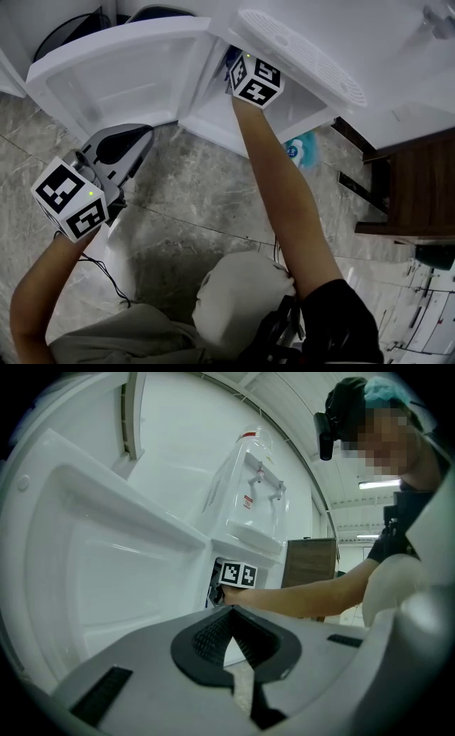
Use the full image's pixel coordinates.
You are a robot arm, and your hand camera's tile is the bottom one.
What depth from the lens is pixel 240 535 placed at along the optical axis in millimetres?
266

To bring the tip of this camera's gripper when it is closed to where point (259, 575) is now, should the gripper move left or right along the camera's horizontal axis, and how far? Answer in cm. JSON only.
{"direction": "right", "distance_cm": 10.5}

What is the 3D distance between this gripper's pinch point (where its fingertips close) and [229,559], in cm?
20.4

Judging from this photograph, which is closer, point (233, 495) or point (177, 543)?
point (177, 543)

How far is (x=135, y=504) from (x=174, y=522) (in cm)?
5.7

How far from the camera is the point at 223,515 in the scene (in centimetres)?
25.1

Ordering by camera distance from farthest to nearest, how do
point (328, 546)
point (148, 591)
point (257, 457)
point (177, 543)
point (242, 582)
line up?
point (328, 546) > point (257, 457) > point (242, 582) > point (177, 543) > point (148, 591)

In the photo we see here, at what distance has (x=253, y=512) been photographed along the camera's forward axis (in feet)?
1.126

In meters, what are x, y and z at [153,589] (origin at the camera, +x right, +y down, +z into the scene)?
(-0.131, 0.064, 0.160)

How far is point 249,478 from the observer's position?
338 millimetres

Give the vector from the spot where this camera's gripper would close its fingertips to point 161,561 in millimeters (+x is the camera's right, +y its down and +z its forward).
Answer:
(-127, -39, 61)

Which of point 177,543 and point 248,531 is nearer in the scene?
point 177,543

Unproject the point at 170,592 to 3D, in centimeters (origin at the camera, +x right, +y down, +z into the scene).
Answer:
(-11.8, 7.8, 19.3)

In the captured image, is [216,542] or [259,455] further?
[259,455]

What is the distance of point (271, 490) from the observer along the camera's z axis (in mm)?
399

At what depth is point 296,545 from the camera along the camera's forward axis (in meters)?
0.968

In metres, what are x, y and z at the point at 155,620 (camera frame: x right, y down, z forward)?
(-0.141, 0.128, 0.161)

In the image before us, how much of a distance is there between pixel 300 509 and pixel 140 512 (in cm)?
177.7

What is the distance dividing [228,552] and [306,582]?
0.890 meters

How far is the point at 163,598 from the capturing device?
0.180 m

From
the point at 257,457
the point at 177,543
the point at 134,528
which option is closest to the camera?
the point at 134,528

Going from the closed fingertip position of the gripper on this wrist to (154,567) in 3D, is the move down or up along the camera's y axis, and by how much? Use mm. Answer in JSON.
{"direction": "up", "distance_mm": 30}

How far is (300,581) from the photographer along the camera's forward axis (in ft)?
2.806

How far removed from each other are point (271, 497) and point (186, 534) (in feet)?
1.259

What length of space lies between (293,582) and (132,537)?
1.119 metres

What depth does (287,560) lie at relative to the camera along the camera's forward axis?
1.005 metres

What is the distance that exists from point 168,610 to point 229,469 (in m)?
0.407
